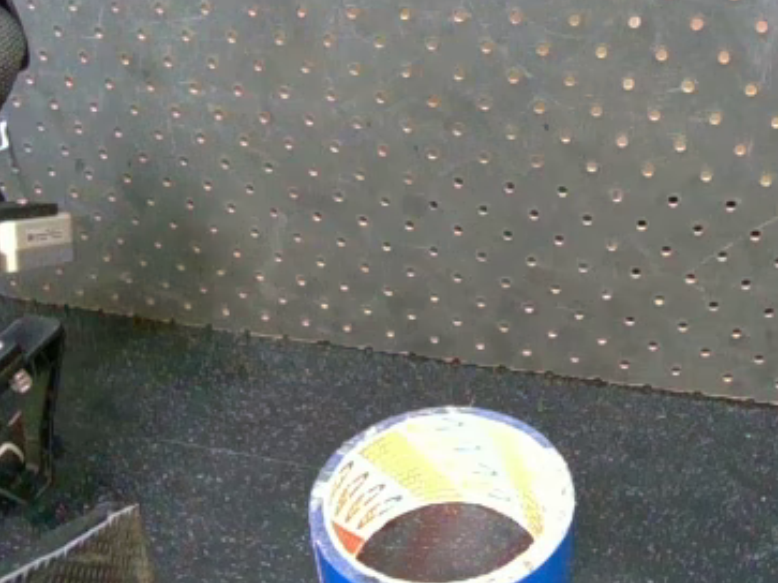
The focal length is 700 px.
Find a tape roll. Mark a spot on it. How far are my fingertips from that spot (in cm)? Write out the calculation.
Where the fingertips would meet: at (474, 514), depth ≈ 9.9 cm
Tape roll: at (444, 494), depth ≈ 29.8 cm
Forward = object depth − fingertip depth = 29.8 − 9.9 = 19.9 cm
Right of the fingertips ≈ -1.2 cm
Down from the fingertips ≈ 5.2 cm
Total distance = √(forward² + right² + down²) = √(19.9² + (-1.2)² + 5.2²) = 20.6 cm
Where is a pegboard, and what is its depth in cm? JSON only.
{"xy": [740, 161], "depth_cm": 30.9}
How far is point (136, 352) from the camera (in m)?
0.405
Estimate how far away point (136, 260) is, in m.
0.419
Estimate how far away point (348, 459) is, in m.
0.253
